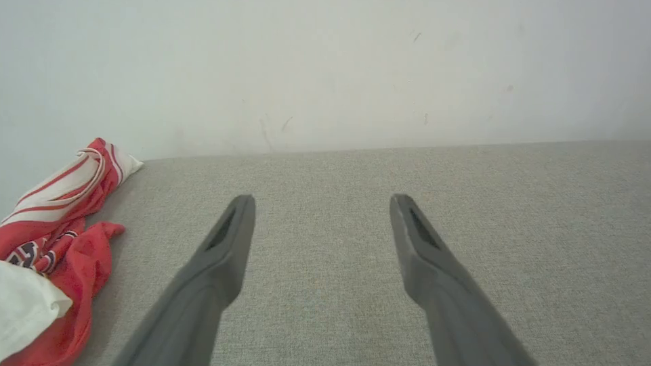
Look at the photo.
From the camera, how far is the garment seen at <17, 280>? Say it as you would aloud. twenty-two centimetres
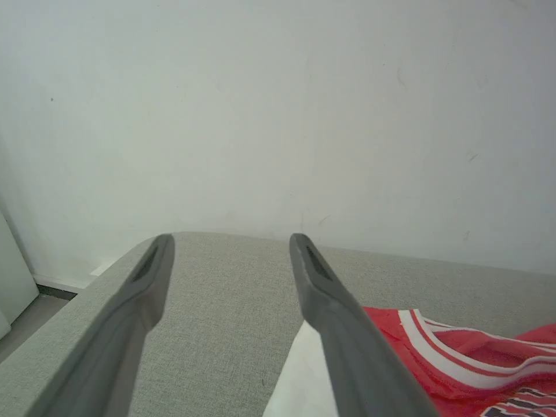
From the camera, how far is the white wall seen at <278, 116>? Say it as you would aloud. forty-six centimetres
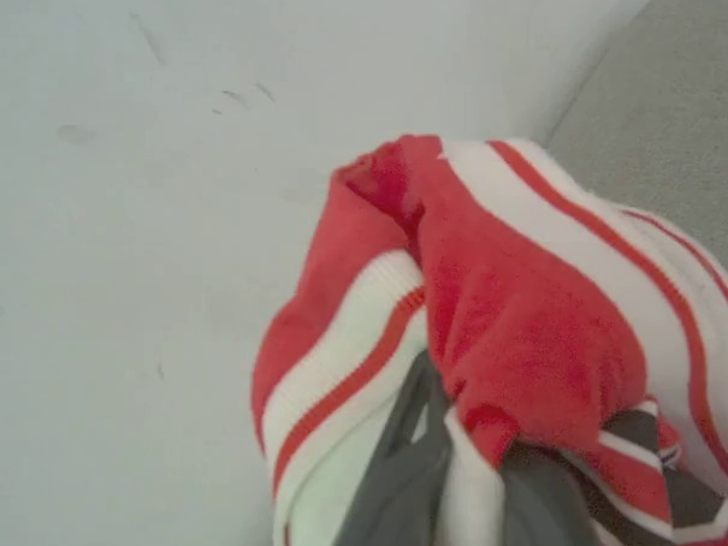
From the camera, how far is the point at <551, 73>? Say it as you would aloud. fifty-four centimetres
